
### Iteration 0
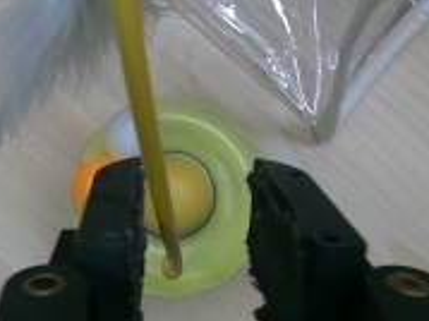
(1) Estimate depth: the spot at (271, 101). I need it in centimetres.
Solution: about 29 centimeters
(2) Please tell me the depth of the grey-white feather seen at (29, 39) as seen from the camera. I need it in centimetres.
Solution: about 26 centimeters
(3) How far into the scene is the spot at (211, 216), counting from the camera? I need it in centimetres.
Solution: about 22 centimeters
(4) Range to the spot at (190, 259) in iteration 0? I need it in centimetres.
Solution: about 22 centimeters
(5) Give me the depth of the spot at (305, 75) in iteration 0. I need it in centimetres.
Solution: about 30 centimeters

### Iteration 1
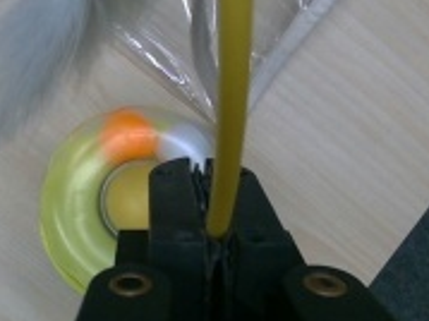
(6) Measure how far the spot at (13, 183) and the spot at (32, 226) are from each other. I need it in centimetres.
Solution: about 3 centimeters
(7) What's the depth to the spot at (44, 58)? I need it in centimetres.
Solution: about 29 centimeters
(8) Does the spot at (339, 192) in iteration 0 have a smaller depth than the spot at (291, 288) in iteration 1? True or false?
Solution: false
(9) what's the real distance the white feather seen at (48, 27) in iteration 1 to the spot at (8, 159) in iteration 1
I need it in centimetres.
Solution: about 8 centimeters
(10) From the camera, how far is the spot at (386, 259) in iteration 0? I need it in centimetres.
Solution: about 30 centimeters
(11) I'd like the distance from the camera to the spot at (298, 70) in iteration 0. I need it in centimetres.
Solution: about 29 centimeters
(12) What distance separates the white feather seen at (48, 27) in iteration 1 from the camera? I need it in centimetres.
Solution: about 29 centimeters
